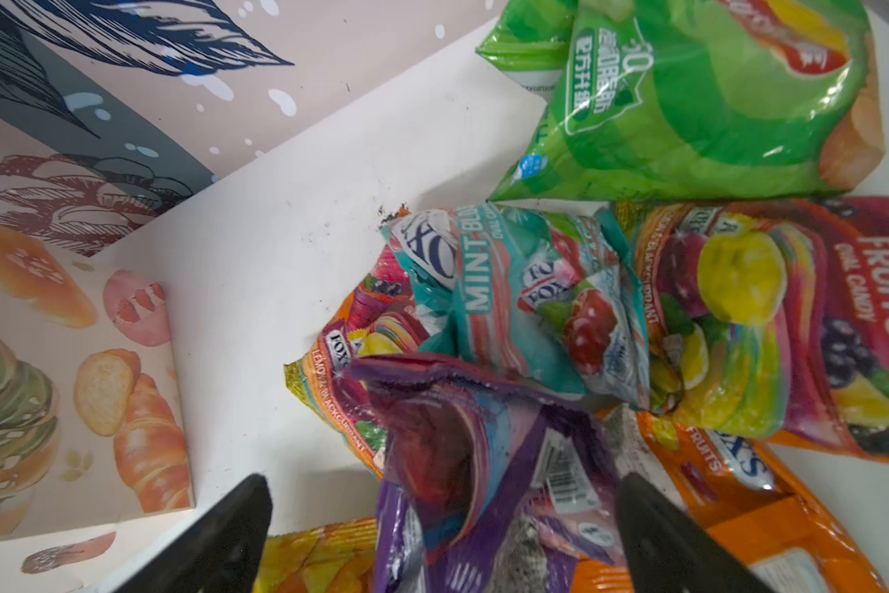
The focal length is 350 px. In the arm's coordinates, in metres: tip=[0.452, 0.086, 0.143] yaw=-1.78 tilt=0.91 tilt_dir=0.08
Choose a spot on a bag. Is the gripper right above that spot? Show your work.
Bag: at (795, 298)
Going straight down, the gripper lands at: (516, 465)
Error right in the image ≈ 0.124 m
Error up in the image ≈ 0.058 m
Image right, in the arm's axes = (cos(yaw), sin(yaw)) = (cos(-1.78), sin(-1.78)) = (-0.208, -0.978)
Image up, in the arm's axes = (-sin(yaw), cos(yaw)) = (0.978, -0.208)
Move = error right * image right + error up * image up = 0.124 * (-0.208, -0.978) + 0.058 * (0.978, -0.208) = (0.031, -0.133) m
New position = tip + move = (0.452, 0.086) + (0.031, -0.133) = (0.483, -0.047) m
Length of the move = sqrt(0.031^2 + (-0.133)^2) = 0.137 m
Lined up (within 0.02 m)? 0.137 >= 0.02, so no
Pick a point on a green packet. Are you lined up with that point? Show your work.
Green packet: at (715, 89)
Going straight down, the gripper lands at: (516, 465)
Error right in the image ≈ 0.109 m
Error up in the image ≈ 0.137 m
Image right, in the arm's axes = (cos(yaw), sin(yaw)) = (cos(-1.78), sin(-1.78)) = (-0.208, -0.978)
Image up, in the arm's axes = (-sin(yaw), cos(yaw)) = (0.978, -0.208)
Move = error right * image right + error up * image up = 0.109 * (-0.208, -0.978) + 0.137 * (0.978, -0.208) = (0.111, -0.135) m
New position = tip + move = (0.452, 0.086) + (0.111, -0.135) = (0.563, -0.049) m
Length of the move = sqrt(0.111^2 + (-0.135)^2) = 0.175 m
Lined up (within 0.02 m)? 0.175 >= 0.02, so no
